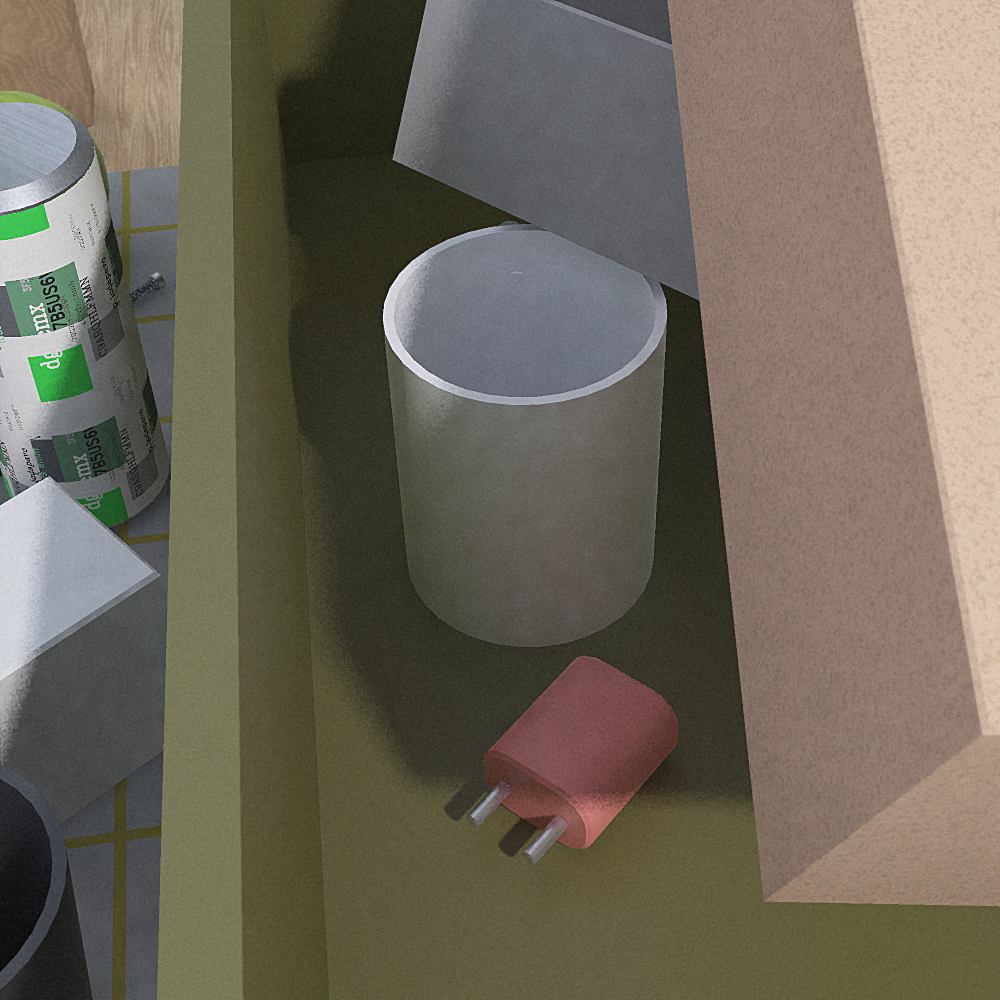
| true distance pixel (x=58, y=671) to the mug at (x=526, y=473) | 133 mm. |
| depth diff the bolt at (x=148, y=287) - the mug at (x=526, y=473) | 178 mm. |
| pixel (x=741, y=465) compared to the charger at (x=578, y=755), nearer | Pixel (x=741, y=465). |
| the can at (x=69, y=327) distance from lens | 485 mm. |
